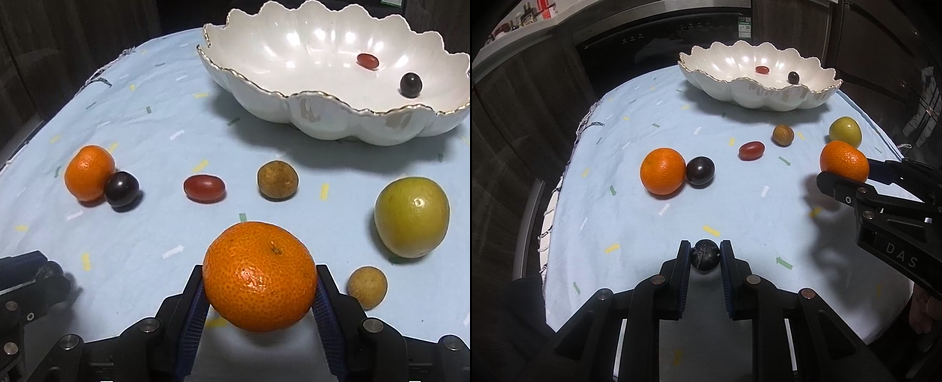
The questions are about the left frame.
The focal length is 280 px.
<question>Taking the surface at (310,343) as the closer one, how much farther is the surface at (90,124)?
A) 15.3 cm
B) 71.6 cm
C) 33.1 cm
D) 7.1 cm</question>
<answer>A)</answer>
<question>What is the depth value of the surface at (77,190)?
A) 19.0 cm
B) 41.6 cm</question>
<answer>A)</answer>
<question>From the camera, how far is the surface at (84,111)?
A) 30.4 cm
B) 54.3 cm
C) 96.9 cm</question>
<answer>A)</answer>
